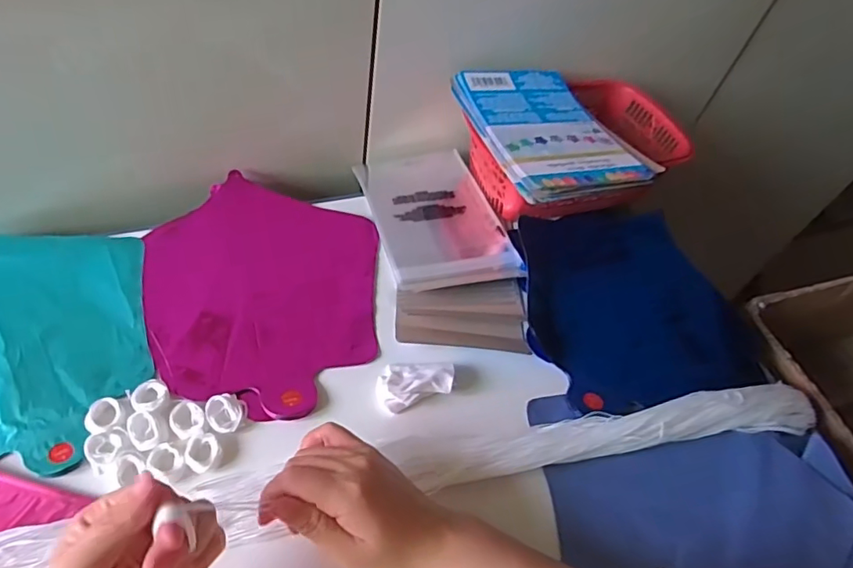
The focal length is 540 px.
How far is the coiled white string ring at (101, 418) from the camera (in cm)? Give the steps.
Edges: (84, 426), (122, 407)
Actual span ≈ 3.0 cm
Apparent span = √((122 - 84)² + (426 - 407)²) = 42 px
Distance = focal length × actual span / apparent span = 540 × 3.0 / 42 = 38.6 cm
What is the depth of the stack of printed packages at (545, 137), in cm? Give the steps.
Edges: (454, 78), (663, 169)
Actual span ≈ 20.8 cm
Apparent span = √((663 - 454)² + (169 - 78)²) = 228 px
Distance = focal length × actual span / apparent span = 540 × 20.8 / 228 = 49.3 cm
